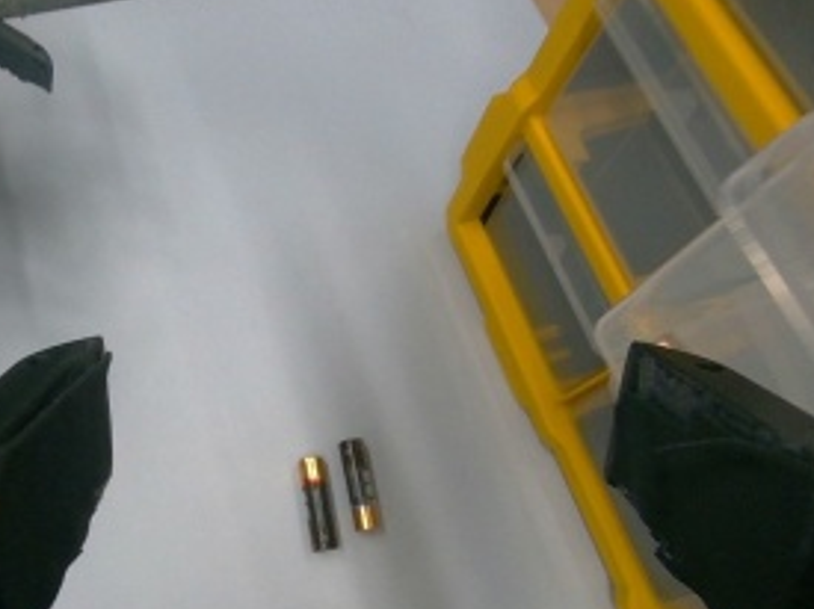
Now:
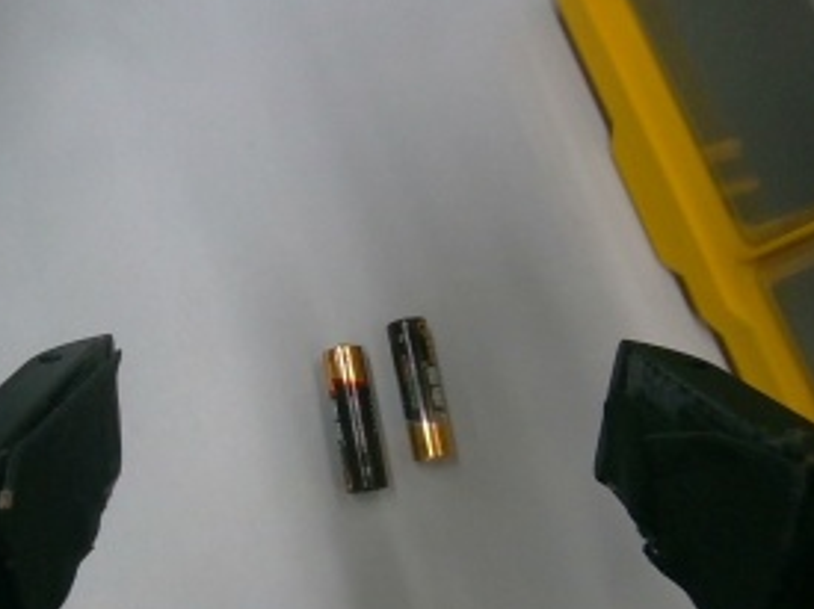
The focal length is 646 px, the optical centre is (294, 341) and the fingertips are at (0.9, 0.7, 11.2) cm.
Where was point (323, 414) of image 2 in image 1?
[297, 500]
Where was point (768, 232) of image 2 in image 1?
[571, 384]
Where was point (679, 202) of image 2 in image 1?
[522, 365]
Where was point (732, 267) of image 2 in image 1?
[552, 407]
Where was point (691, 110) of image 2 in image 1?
[527, 307]
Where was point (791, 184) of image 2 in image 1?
[586, 355]
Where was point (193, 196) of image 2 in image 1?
[215, 357]
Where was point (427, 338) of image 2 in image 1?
[364, 452]
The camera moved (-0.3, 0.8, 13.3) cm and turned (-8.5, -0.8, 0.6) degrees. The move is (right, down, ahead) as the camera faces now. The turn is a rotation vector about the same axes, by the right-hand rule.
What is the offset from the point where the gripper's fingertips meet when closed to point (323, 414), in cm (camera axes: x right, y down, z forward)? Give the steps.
In image 1: (297, 500)
Lens distortion: small
Corrected for the turn = (297, 500) rotated by (8.5, 0.8, -0.6) degrees = (307, 401)
Disparity in x = 307 - 323 = -16 px
Pixels from centre = 307 - 294 = 13 px
Depth = (focal length · move right - pixels from centre · move ahead) / disparity = (646 · (-0.3) - 13 · 13.3) / (-16) = (-193.8 - 172.9) / (-16) = -366.7 / (-16) = 22.9 cm
Right of the camera = (x - centre x) · depth / focal length = (323 - 294) · 22.9 / 646 = 1.0 cm
Down from the camera = (y - centre y) · depth / focal length = (414 - 341) · 22.9 / 646 = 2.6 cm
Offset = (right, down, depth) - fingertips = (1.0, 2.6, 22.9) - (0.9, 0.7, 11.2) = (0.1, 1.9, 11.7) cm
Between the fingers? no
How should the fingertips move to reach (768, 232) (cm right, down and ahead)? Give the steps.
In image 1: (571, 384)
Lens distortion: small
Corrected for the turn = (571, 384) rotated by (8.5, 0.8, -0.6) degrees = (582, 285)
Disparity in x = 582 - 768 = -186 px
Pixels from centre = 582 - 294 = 288 px
Depth = (focal length · move right - pixels from centre · move ahead) / disparity = (646 · (-0.3) - 288 · 13.3) / (-186) = (-193.8 - 3830.4) / (-186) = -4024.2 / (-186) = 21.6 cm
Right of the camera ≈ 16.0 cm
Down from the camera ≈ -3.7 cm
Offset = (right, down, depth) - fingertips = (16.0, -3.7, 21.6) - (0.9, 0.7, 11.2) = (15.1, -4.4, 10.4) cm
Between the fingers? no
